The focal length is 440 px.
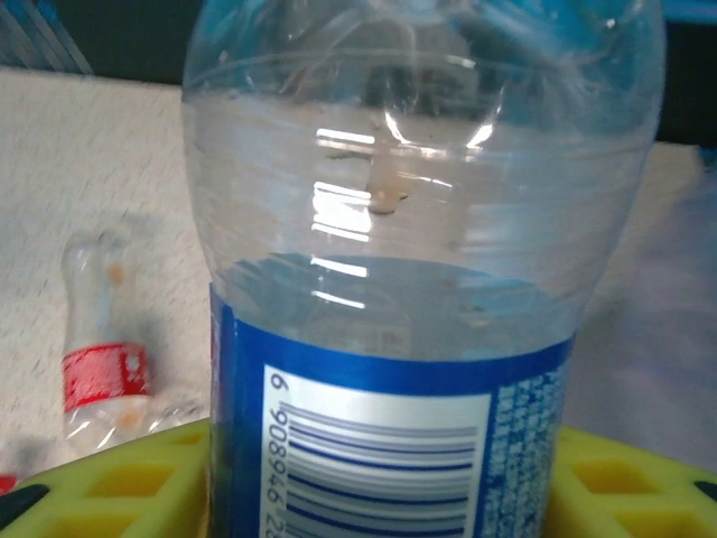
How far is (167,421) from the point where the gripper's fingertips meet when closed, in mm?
347

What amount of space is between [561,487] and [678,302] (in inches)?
18.06

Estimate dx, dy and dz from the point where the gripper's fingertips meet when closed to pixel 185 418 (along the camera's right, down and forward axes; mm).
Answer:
(-155, 93, 289)

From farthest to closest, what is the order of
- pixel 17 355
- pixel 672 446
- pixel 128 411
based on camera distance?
pixel 17 355 → pixel 672 446 → pixel 128 411

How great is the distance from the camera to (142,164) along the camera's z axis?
49.1 centimetres

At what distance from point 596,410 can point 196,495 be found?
40.6 cm

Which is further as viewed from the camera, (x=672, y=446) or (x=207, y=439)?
(x=672, y=446)

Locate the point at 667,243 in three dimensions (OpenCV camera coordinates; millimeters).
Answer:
(318, -31, 450)

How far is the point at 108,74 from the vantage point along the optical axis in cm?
53.7

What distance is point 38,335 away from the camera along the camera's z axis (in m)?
0.416

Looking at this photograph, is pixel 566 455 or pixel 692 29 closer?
pixel 566 455

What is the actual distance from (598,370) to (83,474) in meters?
0.428

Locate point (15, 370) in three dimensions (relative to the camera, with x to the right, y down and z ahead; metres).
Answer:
(-0.321, 0.090, 0.404)

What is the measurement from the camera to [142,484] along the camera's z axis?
0.233 ft

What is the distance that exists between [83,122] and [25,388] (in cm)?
30.8

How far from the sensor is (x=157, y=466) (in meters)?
0.069

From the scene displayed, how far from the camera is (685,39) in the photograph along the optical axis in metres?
0.396

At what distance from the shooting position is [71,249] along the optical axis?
450 mm

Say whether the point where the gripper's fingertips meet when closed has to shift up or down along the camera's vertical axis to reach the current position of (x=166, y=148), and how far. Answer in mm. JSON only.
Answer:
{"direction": "up", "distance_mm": 178}

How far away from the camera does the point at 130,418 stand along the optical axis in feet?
1.145

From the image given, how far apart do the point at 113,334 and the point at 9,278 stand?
13.5 cm

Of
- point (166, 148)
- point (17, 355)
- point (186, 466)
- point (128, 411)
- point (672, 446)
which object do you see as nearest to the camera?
point (186, 466)

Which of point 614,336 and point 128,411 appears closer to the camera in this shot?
point 128,411

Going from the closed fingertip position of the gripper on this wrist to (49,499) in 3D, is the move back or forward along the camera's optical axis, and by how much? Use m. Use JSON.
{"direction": "back", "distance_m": 0.034}

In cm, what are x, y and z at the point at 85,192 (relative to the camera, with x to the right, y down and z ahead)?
(-30.2, -8.9, 47.8)

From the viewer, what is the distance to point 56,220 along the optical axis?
465 millimetres

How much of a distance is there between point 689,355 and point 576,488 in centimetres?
44.3
